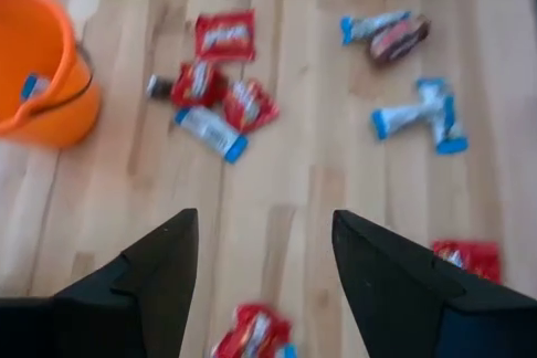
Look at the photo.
Query: I want to know how far the red packet at (x=224, y=31) is from the camera.
A. 31.4 inches B. 18.6 inches
Result: B. 18.6 inches
Query: From this photo, how wide is the red packet at (x=224, y=31)?
A. 1.4 inches B. 3.0 inches
Result: B. 3.0 inches
